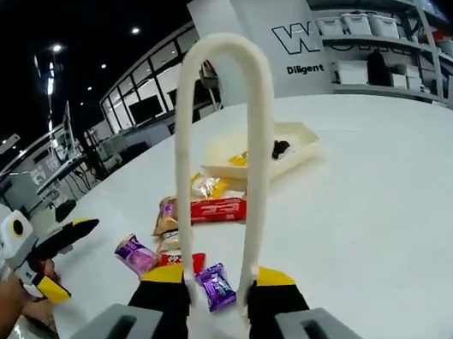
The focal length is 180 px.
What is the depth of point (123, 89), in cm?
437.3
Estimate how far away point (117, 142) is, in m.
4.191
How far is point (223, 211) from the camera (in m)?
0.204
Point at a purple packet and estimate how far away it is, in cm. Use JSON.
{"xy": [221, 295], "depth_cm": 12.1}
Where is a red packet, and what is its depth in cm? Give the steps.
Position in the image: (225, 209)
Opposite edges: (218, 199), (219, 221)
Apparent size = √((219 - 218)² + (221 - 199)²) = 22 px
Real size ≈ 2.7 cm
Distance from the camera = focal length · real size / apparent size = 180 · 2.7 / 22 = 22.1 cm
